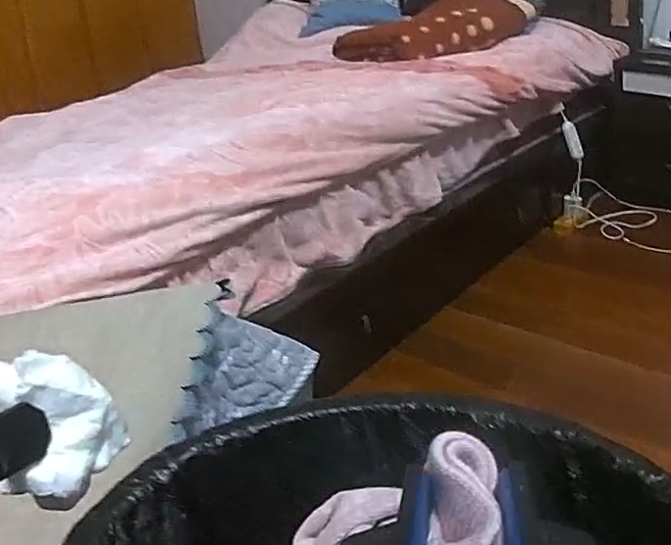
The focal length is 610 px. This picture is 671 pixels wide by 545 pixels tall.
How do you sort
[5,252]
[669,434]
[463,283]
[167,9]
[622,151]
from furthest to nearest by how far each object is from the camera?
1. [167,9]
2. [622,151]
3. [463,283]
4. [669,434]
5. [5,252]

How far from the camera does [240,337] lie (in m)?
0.613

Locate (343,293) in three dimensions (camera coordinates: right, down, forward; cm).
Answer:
(1.5, 3.9, 112.2)

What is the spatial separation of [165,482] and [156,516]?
20 mm

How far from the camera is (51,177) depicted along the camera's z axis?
0.991m

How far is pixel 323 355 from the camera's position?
113.3 cm

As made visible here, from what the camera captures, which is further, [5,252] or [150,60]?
[150,60]

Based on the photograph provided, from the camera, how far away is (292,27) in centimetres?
249.6

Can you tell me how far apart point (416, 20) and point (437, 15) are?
0.250ft

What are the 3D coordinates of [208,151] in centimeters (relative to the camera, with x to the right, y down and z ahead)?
(-22.4, -20.9, 101.7)

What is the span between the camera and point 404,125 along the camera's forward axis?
1.202 meters

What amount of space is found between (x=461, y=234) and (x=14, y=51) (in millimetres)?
2907

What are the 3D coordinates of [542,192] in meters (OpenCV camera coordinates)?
(0.575, -0.232, 1.618)

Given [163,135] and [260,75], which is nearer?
[163,135]

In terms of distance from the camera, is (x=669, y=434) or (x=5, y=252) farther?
(x=669, y=434)

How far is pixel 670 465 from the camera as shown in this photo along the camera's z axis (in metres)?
0.848

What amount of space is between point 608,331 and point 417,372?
428mm

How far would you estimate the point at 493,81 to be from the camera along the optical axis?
1.365m

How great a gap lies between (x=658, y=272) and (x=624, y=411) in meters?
0.551

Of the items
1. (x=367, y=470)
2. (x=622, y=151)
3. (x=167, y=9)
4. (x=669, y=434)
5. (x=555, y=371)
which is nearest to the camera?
(x=367, y=470)

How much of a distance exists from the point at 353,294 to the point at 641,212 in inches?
41.95

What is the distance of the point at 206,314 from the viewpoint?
54.5 cm

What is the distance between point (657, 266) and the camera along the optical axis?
1.392 meters
